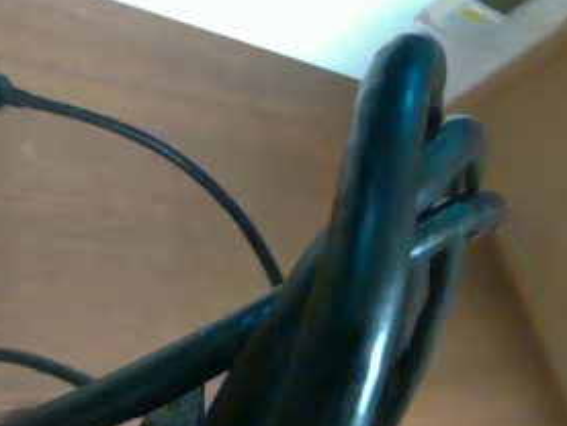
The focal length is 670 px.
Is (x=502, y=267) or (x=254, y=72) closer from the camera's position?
(x=254, y=72)

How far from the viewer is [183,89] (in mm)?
667

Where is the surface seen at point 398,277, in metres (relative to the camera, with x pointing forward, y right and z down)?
(0.066, 0.011, 0.006)

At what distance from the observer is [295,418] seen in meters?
0.065

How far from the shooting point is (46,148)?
1.708 feet

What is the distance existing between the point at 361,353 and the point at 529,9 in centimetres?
92.3

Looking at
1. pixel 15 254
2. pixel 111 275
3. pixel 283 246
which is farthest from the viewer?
pixel 283 246

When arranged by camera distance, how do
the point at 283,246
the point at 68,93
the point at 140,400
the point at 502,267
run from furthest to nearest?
1. the point at 502,267
2. the point at 283,246
3. the point at 68,93
4. the point at 140,400

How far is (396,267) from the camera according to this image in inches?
2.60

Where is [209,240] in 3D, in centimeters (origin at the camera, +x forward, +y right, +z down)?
(59.8, -6.7, 2.4)

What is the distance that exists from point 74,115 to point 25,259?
140mm

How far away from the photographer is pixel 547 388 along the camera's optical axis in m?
0.883

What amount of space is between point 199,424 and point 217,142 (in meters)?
0.603

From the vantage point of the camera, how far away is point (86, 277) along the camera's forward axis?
494 millimetres

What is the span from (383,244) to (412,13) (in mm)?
815

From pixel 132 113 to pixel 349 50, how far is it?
36.1cm

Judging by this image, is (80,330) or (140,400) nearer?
(140,400)

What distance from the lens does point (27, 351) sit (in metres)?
0.440

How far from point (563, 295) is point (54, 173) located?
71.1 centimetres

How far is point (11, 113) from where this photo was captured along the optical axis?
51.2 centimetres

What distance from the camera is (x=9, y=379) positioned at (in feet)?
1.389

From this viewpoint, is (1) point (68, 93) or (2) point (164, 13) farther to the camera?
(2) point (164, 13)

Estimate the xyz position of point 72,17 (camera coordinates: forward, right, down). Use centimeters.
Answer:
(60.7, -19.9, -18.5)
